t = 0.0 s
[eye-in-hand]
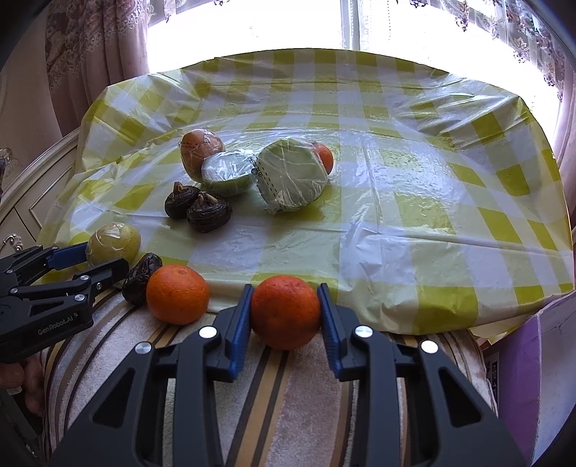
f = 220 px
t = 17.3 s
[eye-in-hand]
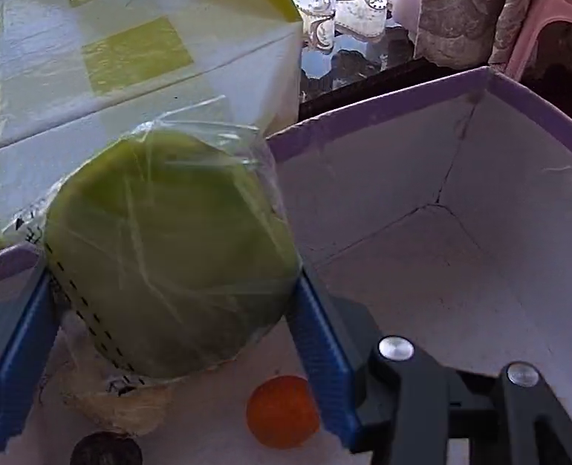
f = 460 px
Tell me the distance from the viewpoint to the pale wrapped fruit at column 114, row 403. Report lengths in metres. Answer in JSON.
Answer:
{"value_m": 0.212}
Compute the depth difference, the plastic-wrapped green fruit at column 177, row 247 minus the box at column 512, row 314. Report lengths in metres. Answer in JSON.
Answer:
{"value_m": -0.167}
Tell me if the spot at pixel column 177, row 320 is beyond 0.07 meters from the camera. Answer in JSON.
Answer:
{"value": true}
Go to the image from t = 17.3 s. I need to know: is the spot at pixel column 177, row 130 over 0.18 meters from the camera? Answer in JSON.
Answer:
{"value": false}
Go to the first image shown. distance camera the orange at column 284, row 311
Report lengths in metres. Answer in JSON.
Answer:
{"value_m": 0.095}
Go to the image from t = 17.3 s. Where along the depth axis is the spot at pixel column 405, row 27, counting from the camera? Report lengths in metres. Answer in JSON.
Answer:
{"value_m": 1.099}
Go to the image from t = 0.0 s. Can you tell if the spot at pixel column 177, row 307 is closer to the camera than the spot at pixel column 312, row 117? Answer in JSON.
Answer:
{"value": true}
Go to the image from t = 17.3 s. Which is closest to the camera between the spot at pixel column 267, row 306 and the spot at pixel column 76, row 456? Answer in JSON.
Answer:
{"value": "spot at pixel column 267, row 306"}
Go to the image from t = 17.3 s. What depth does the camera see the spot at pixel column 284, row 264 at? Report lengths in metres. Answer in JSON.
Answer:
{"value_m": 0.108}
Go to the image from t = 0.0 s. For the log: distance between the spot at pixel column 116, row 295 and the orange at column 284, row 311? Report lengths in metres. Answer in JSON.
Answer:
{"value_m": 0.146}
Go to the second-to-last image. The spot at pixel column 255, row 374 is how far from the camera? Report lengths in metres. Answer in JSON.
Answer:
{"value_m": 0.094}
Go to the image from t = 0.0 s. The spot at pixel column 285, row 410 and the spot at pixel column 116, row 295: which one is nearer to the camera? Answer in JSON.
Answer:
{"value": "spot at pixel column 285, row 410"}
